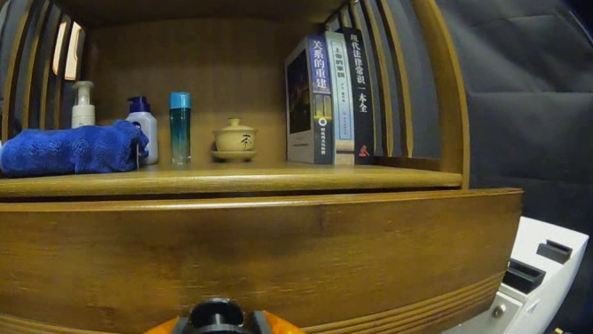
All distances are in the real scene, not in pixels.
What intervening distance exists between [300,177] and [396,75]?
29.6cm

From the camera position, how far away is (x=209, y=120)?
603 millimetres

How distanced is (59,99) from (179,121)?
0.812 feet

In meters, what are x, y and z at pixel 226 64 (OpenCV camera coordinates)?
(-0.142, -0.269, 0.607)

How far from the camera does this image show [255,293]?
0.148 m

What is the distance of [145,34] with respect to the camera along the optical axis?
0.544m

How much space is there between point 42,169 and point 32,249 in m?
0.204

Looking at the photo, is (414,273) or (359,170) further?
(359,170)

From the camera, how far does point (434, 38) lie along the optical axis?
1.080ft

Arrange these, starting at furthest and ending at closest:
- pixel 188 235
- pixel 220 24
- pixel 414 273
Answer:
pixel 220 24, pixel 414 273, pixel 188 235

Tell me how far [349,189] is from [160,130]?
0.466 meters

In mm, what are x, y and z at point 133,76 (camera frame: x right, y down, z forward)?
(-341, -244, 544)

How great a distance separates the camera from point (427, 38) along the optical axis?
1.119 feet

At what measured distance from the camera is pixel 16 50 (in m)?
0.239

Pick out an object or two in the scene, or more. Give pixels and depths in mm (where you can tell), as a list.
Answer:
- teal bottle [179, 128]: 508 mm
- white pump bottle [82, 106]: 436 mm
- small lidded cup [235, 139]: 529 mm
- folded blue towel [70, 149]: 254 mm
- white machine [517, 298]
- wooden countertop [214, 180]: 234 mm

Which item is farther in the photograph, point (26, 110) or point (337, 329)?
point (26, 110)

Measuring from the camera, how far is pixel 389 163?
0.459 m

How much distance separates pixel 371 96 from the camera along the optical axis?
0.498m
